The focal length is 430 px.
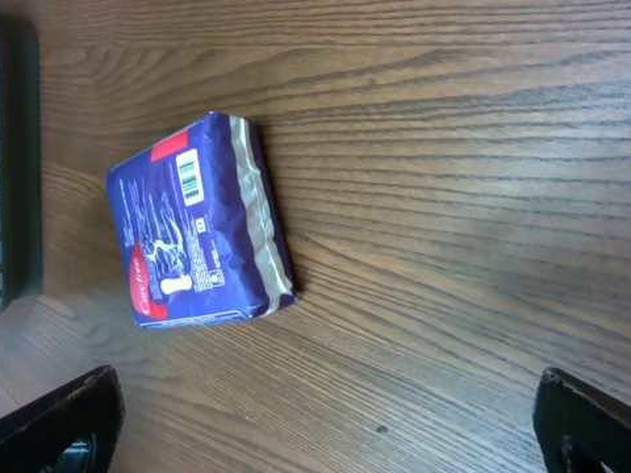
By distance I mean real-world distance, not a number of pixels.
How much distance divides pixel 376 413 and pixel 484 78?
0.208 metres

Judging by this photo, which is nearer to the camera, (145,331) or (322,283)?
(322,283)

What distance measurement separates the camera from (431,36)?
0.227 meters

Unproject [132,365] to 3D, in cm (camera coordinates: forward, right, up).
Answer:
(43.3, -18.4, -13.0)

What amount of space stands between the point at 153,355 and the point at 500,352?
31.7 cm

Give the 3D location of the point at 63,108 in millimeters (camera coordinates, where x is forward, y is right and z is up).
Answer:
(457, -268, 136)

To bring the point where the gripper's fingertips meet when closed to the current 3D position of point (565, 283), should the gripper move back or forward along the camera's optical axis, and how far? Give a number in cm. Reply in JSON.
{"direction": "forward", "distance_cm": 10.8}

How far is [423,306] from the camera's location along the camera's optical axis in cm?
24.7

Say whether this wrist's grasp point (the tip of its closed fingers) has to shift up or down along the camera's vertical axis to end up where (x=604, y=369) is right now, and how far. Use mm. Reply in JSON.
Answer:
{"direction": "down", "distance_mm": 29}

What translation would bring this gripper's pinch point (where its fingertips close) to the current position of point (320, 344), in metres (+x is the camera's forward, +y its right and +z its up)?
(0.199, 0.001, -0.040)

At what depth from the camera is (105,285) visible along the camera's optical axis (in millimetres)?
446

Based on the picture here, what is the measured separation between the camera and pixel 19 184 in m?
0.480

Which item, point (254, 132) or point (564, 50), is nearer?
point (564, 50)

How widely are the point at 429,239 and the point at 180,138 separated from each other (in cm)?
16.4

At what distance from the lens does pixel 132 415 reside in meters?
0.444

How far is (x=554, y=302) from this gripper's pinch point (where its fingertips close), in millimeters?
161

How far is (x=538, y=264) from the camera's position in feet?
0.686

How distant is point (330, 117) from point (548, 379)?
0.213 meters

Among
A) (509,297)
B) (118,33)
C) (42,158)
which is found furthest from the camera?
(42,158)

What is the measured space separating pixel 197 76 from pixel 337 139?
0.462 ft

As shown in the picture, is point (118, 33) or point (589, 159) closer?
point (589, 159)

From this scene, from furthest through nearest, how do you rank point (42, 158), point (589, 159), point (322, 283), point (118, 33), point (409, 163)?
point (42, 158) → point (118, 33) → point (322, 283) → point (409, 163) → point (589, 159)

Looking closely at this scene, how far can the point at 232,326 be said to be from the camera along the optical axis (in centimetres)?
34.2

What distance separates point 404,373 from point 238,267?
0.119m

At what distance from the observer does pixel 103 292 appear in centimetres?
44.9

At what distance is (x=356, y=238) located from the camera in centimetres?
26.8

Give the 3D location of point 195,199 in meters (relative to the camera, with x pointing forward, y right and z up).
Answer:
(0.263, -0.073, 0.023)
